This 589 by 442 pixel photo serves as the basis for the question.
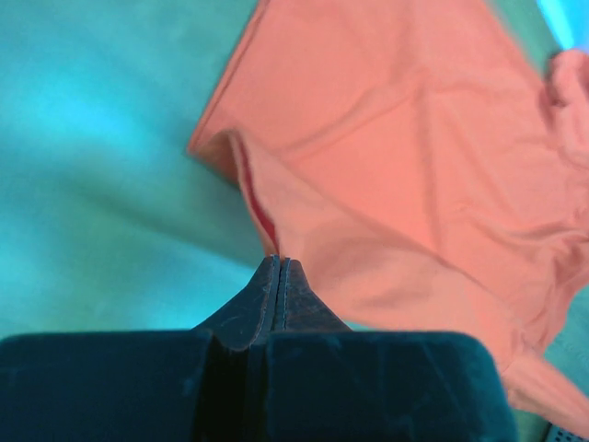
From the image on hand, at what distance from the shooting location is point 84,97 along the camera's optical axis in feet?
0.709

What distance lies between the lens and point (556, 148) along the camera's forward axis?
0.483 metres

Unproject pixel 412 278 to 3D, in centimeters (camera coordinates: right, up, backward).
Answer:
(10.0, -4.5, -31.2)

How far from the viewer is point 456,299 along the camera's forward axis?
1.147 feet

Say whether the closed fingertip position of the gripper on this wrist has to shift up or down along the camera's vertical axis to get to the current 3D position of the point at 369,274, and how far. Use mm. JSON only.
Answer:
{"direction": "down", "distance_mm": 22}

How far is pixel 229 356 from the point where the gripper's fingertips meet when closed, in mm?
107

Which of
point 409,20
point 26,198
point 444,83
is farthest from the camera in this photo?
point 444,83

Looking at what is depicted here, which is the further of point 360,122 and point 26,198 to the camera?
point 360,122

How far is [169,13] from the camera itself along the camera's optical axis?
23.0 centimetres

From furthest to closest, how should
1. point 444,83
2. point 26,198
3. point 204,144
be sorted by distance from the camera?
point 444,83 > point 204,144 > point 26,198

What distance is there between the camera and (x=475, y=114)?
1.280 ft

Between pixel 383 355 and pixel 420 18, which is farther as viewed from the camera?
pixel 420 18

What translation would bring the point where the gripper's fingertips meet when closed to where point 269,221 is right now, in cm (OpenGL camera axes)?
(-1.1, 1.9, -7.3)

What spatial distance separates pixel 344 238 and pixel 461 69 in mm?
236

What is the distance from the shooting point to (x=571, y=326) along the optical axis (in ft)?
1.970

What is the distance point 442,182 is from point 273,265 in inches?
12.04

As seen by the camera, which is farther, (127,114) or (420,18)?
(420,18)

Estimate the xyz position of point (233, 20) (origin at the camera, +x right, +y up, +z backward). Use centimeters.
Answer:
(-4.5, 14.4, -25.0)

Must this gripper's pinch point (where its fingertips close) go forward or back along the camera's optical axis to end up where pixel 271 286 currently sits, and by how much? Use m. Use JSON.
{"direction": "back", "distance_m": 0.042}

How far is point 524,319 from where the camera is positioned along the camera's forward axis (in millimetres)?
516

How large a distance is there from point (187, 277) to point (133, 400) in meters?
0.247

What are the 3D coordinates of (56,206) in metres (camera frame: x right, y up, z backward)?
(-0.148, 0.012, -0.219)

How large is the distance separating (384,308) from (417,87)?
210 mm

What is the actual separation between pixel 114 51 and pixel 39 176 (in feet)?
0.291

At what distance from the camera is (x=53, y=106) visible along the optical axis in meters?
0.210

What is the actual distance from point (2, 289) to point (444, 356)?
0.863 feet

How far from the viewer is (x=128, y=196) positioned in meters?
0.238
